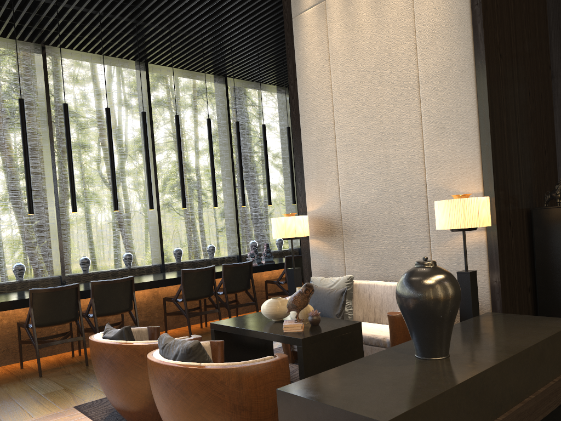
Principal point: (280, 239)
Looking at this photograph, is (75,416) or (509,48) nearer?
(75,416)

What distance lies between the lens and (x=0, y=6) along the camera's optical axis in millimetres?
5527

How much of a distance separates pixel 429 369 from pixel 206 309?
4.45 metres

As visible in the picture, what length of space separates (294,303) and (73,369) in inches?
106

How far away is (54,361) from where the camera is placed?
5.10 metres

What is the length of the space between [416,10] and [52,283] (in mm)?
5556

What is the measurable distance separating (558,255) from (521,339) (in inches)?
60.1

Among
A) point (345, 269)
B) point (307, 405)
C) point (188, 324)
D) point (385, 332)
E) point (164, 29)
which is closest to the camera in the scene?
point (307, 405)

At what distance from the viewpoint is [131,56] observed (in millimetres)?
7256

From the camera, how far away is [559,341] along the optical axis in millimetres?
2688

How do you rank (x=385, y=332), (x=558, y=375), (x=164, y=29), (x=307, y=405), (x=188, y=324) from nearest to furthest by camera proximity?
(x=307, y=405), (x=558, y=375), (x=385, y=332), (x=188, y=324), (x=164, y=29)

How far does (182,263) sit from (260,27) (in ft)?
12.4

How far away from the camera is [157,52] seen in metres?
7.27

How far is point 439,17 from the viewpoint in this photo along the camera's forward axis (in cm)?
382

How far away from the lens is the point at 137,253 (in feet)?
69.1

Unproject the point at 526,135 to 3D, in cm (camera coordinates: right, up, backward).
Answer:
(201, 85, -397)

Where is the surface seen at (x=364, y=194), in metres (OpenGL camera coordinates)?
(0.78, 0.42, -4.52)

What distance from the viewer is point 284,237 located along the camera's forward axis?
15.6 ft

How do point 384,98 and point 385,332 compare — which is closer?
point 385,332

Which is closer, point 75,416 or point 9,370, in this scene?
point 75,416

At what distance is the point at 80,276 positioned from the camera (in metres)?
6.84

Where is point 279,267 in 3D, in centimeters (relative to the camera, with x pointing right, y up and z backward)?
(-1, -42, -716)

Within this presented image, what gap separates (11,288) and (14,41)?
10.6 ft
